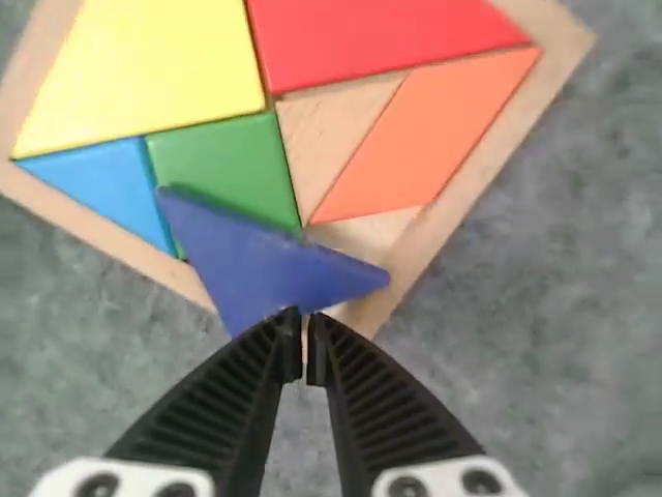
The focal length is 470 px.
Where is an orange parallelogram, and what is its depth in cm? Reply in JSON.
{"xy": [429, 136], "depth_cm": 13.1}
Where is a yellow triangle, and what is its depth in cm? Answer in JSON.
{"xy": [146, 72], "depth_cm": 12.3}
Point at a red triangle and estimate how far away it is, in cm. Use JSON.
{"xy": [372, 35], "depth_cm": 12.2}
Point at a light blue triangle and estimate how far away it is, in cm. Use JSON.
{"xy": [98, 181], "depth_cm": 13.2}
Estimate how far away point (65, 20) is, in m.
0.119
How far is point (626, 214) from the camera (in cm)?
15.0
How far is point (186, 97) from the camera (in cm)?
12.5
